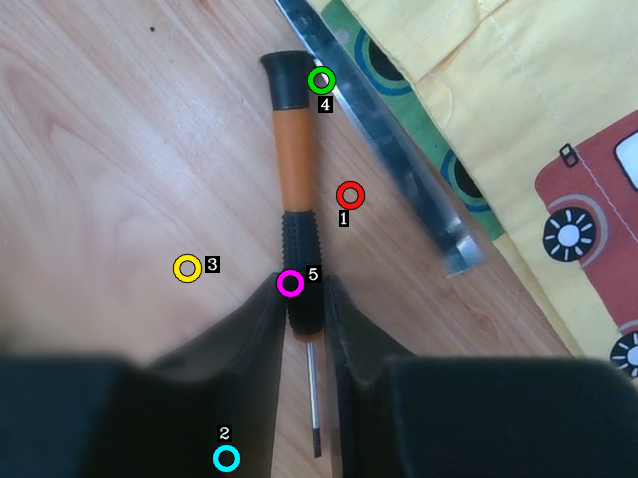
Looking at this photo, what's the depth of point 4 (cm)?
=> 13.6 centimetres
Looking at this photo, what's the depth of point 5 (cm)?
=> 14.0 centimetres
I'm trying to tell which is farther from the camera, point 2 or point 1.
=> point 1
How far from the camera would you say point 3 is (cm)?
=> 15.5 centimetres
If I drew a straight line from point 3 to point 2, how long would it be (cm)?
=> 10.2 centimetres
